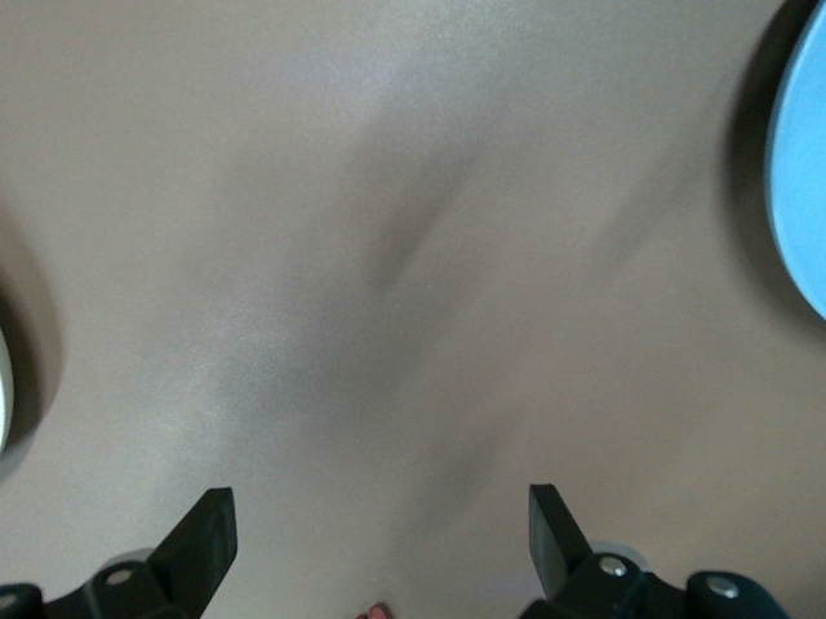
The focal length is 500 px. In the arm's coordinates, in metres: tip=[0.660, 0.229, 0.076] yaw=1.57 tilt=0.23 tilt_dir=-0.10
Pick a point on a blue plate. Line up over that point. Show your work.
Blue plate: pixel (795, 161)
Spot straight below the gripper: (395, 379)
Error right in the picture ≈ 0.163 m
Error up in the picture ≈ 0.099 m
Picture right, in the arm's axes = (cos(yaw), sin(yaw)) = (cos(1.57), sin(1.57)) = (0.001, 1.000)
Picture up, in the arm's axes = (-sin(yaw), cos(yaw)) = (-1.000, 0.001)
Move = error right × picture right + error up × picture up = 0.163 × (0.001, 1.000) + 0.099 × (-1.000, 0.001) = (-0.099, 0.163) m
New position = tip + move = (0.660, 0.229) + (-0.099, 0.163) = (0.561, 0.392) m
Distance to move = √((-0.099)² + 0.163²) = 0.191 m
Already lined up (within 0.02 m)? 0.191 ≥ 0.02, so no
